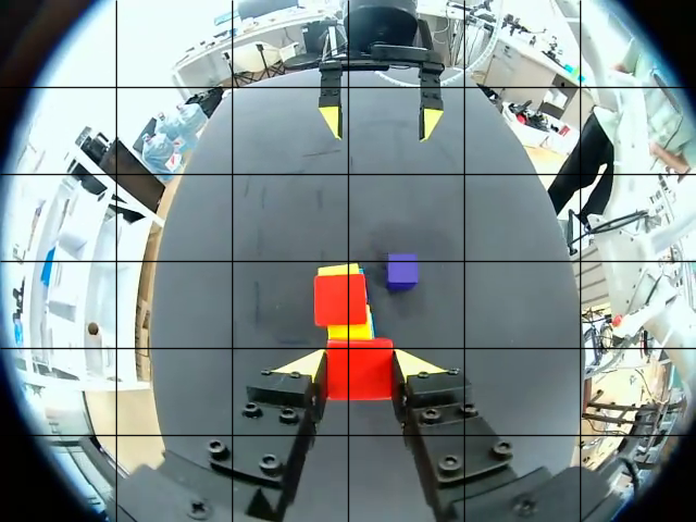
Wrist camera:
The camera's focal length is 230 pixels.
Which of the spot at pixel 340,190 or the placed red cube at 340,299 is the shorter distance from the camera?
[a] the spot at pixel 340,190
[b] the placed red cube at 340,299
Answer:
b
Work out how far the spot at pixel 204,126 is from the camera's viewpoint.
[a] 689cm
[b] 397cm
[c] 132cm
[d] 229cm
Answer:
c
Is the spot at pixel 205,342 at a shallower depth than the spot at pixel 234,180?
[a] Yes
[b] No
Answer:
a
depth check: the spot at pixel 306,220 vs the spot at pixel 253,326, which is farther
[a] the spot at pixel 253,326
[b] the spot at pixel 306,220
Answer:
b
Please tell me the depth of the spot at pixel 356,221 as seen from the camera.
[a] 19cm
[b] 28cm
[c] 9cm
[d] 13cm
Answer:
b
